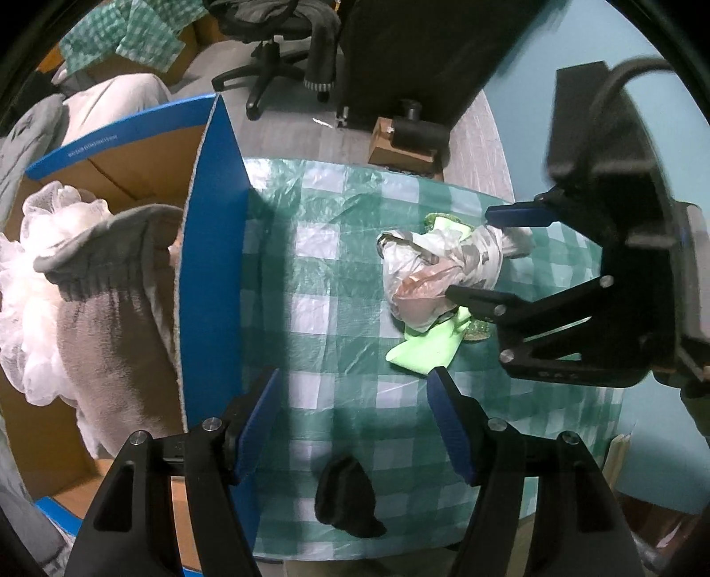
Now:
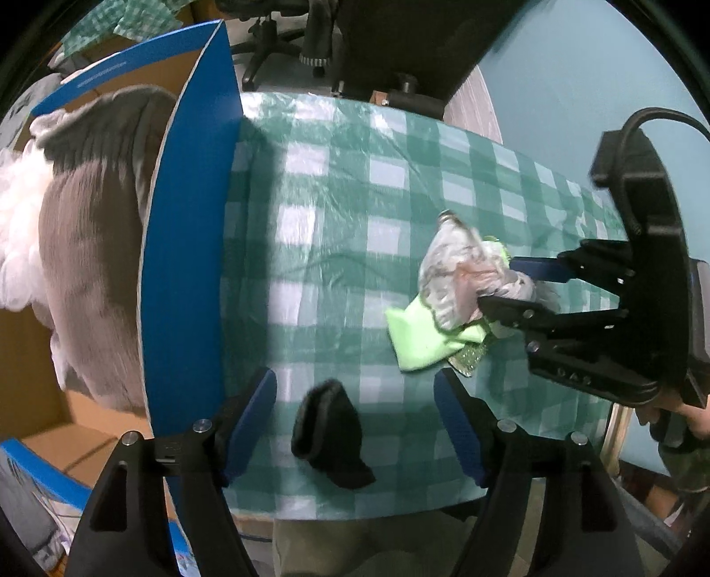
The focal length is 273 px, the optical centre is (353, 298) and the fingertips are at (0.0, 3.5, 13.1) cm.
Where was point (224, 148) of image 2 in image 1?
[235, 227]
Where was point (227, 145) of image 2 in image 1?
[237, 224]
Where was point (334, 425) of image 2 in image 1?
[352, 493]
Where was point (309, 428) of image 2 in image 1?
[331, 496]
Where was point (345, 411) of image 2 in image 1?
[360, 481]
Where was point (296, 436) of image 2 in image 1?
[319, 503]
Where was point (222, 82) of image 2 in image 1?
[227, 155]
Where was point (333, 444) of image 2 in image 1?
[351, 510]
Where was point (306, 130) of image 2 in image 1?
[315, 204]
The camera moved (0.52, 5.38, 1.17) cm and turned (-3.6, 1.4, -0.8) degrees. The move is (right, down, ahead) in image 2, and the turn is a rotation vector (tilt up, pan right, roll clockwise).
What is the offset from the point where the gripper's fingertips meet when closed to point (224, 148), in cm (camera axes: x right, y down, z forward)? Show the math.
Same point in image 1: (235, 227)
Lens distortion: too large to triangulate
Estimated depth ≈ 16.4 cm
Right of the camera ≈ -9.6 cm
Down from the camera ≈ -11.2 cm
From the fingertips = (right, down, depth) − fingertips = (-9.6, -11.2, 16.4) − (0.0, 3.5, 13.1) = (-9.6, -14.7, 3.3) cm
Between the fingers? no
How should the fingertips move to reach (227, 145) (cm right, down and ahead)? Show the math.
Same point in image 1: (237, 224)
Lens distortion: too large to triangulate
Estimated depth ≈ 17.0 cm
Right of the camera ≈ -9.7 cm
Down from the camera ≈ -11.9 cm
From the fingertips = (right, down, depth) − fingertips = (-9.7, -11.9, 17.0) − (0.0, 3.5, 13.1) = (-9.7, -15.4, 3.9) cm
Between the fingers? no
